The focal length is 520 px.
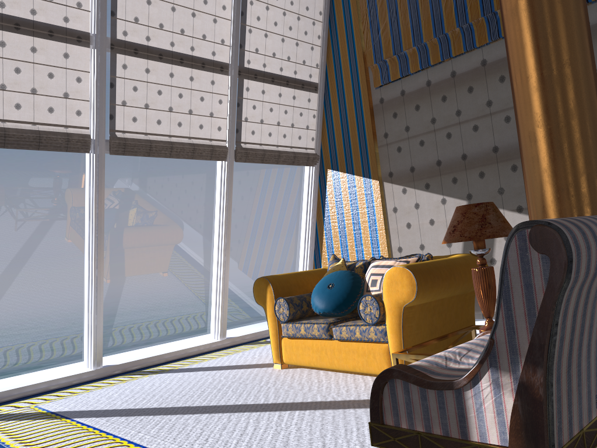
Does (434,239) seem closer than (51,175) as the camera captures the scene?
Yes

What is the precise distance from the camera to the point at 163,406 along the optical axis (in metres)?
3.71

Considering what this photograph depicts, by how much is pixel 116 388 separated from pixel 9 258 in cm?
2221

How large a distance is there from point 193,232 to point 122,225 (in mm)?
3904

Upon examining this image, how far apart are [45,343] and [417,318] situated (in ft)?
81.7

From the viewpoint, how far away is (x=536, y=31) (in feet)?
10.3

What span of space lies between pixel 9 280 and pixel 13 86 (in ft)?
72.7

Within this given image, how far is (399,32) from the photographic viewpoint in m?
5.83

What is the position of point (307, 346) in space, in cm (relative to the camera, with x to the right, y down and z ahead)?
(-2, 96, 425)

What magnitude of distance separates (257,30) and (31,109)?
2.70 metres

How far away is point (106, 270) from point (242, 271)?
7.68 m

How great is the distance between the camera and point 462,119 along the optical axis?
5.49 m

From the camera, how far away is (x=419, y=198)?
5.91m

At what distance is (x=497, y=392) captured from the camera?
5.17 ft

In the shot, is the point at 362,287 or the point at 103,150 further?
the point at 103,150

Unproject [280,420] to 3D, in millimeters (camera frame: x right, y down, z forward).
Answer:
(-171, 1134, 3066)

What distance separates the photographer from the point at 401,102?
603 centimetres

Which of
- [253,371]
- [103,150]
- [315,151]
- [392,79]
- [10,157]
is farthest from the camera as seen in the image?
[10,157]

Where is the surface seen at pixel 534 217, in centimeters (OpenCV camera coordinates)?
(142, -8, 325)

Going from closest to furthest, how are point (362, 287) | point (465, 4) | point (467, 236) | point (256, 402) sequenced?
point (467, 236)
point (256, 402)
point (362, 287)
point (465, 4)

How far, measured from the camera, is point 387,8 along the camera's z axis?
19.5 ft

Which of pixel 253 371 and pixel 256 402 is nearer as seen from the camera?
pixel 256 402

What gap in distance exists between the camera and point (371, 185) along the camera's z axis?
6.36 meters
